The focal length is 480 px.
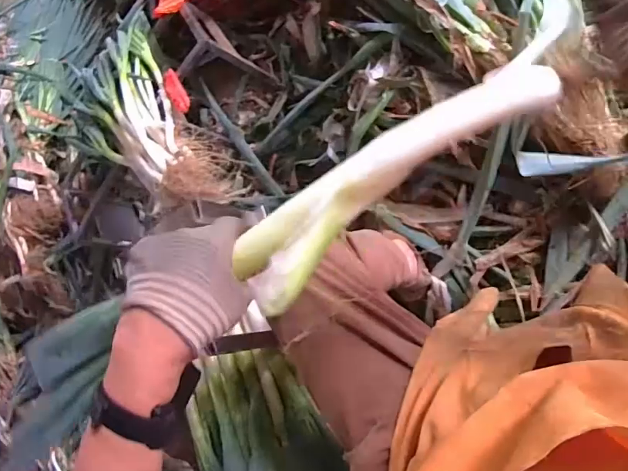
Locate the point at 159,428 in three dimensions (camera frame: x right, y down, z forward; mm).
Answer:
(-115, 136, 306)

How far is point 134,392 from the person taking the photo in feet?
0.99

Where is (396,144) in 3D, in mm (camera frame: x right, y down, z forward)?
(56, -63, 321)

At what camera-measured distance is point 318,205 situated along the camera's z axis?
323 millimetres

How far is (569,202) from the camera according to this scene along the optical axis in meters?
0.73

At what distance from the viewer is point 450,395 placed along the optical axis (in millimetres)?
424

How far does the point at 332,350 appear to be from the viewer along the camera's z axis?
510 millimetres

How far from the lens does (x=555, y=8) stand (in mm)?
346

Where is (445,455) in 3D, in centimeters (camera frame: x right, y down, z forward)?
(7.4, 13.9, 26.6)

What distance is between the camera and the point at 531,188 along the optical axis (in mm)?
793

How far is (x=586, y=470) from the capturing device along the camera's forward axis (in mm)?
201

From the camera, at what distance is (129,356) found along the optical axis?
0.31 meters
